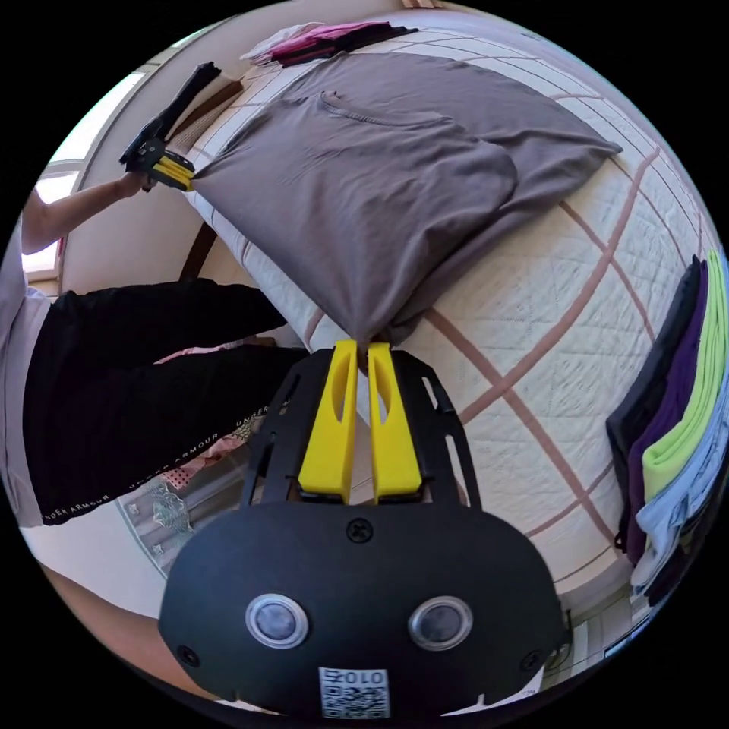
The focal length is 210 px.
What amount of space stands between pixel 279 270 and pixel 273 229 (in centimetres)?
4.7

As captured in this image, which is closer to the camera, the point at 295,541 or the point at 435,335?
the point at 295,541

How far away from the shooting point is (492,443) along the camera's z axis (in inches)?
6.15

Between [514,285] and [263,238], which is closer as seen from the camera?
[514,285]

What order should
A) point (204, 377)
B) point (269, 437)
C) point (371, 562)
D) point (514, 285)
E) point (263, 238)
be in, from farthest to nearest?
point (204, 377) > point (263, 238) > point (514, 285) > point (269, 437) > point (371, 562)

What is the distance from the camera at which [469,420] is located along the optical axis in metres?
0.162

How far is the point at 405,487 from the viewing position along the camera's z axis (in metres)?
0.060

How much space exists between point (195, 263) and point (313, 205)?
4.944 feet

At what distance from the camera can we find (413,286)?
0.475ft

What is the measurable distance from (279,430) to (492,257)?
0.601 ft

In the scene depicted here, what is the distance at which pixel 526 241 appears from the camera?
12.1cm

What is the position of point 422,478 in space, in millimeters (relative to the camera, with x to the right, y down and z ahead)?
(18, 34, 62)

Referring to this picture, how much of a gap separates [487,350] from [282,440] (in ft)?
0.503

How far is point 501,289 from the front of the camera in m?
0.137

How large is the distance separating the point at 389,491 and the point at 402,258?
15.0 centimetres

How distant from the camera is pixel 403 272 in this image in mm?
142

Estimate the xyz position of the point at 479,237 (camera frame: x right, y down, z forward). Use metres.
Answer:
(0.086, -0.103, 0.128)

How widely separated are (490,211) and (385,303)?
0.112 metres

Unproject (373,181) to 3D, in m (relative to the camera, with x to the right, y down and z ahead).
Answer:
(0.007, -0.169, 0.143)

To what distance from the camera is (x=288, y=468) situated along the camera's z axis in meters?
0.064

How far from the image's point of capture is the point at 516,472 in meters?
0.150

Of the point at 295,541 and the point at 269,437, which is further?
the point at 269,437

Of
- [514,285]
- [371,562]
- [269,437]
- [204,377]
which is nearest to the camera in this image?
[371,562]
